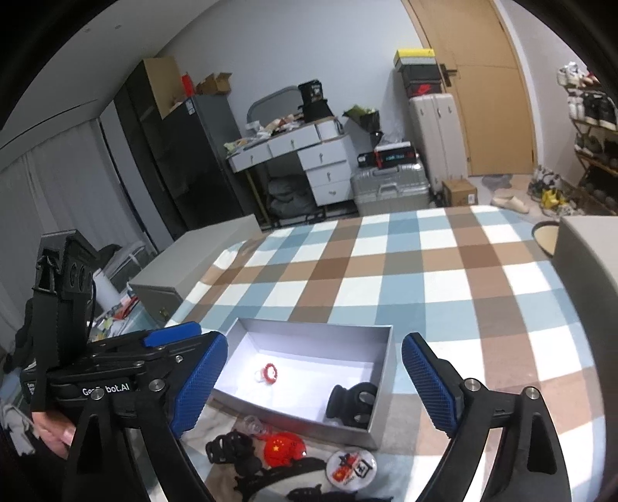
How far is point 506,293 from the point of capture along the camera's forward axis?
23.2 centimetres

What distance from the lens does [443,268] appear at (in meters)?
0.316

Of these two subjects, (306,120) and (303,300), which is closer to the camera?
(303,300)

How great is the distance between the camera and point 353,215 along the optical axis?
170.1 cm

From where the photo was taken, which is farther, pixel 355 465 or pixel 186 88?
pixel 186 88

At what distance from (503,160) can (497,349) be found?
2.210 meters

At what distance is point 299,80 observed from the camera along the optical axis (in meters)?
1.588

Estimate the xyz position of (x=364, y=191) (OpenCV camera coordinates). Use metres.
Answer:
(0.298, -0.473, 1.392)

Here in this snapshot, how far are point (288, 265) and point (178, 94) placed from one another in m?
2.602

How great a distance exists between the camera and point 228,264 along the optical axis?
0.579m

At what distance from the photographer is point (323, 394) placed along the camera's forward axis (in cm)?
22.2

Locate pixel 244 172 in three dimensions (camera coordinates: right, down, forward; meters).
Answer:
(-0.651, -0.873, 1.978)

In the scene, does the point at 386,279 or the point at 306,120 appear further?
the point at 306,120

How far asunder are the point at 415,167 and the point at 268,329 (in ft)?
4.301

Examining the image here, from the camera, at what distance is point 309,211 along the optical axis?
1907 millimetres

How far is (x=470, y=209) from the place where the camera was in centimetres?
42.3

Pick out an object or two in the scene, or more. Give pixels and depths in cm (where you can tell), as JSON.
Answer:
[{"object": "open white box", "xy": [382, 370]}, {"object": "red heart badge", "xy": [284, 448], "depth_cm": 17.5}, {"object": "black scrunchie", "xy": [231, 448], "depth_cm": 15.4}, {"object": "round pin badge", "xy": [349, 467], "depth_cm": 14.5}, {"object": "black hair clip", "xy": [353, 403], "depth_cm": 17.2}]

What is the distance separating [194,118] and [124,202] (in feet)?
6.182
